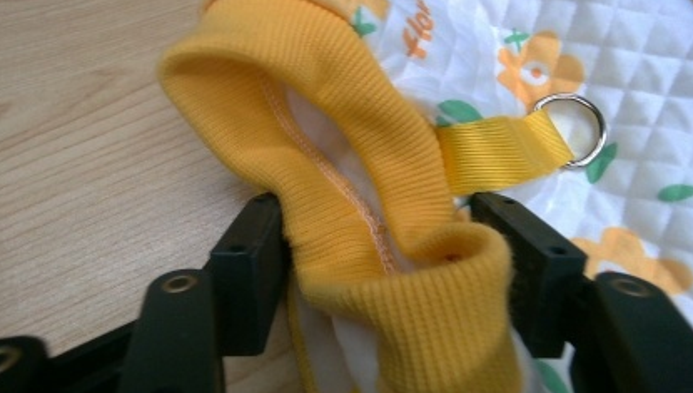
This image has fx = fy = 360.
(1) how much further is pixel (652, 178) than pixel (239, 57) from the cam
[centimetres] No need to be exact.
Solution: 4
(2) how much further is pixel (166, 106) than pixel (453, 151) from the cam
[centimetres] No need to be exact.
Solution: 4
(3) how much further is pixel (107, 325) than pixel (520, 311) from the cam
[centimetres] No need to be exact.
Solution: 2
(4) Give me the range from the camera to pixel (622, 265). [centimetres] No need to be exact.
Solution: 10
(5) Find the distance between pixel (107, 325) and pixel (166, 106). [centimetres] No need to be exact.
Solution: 7
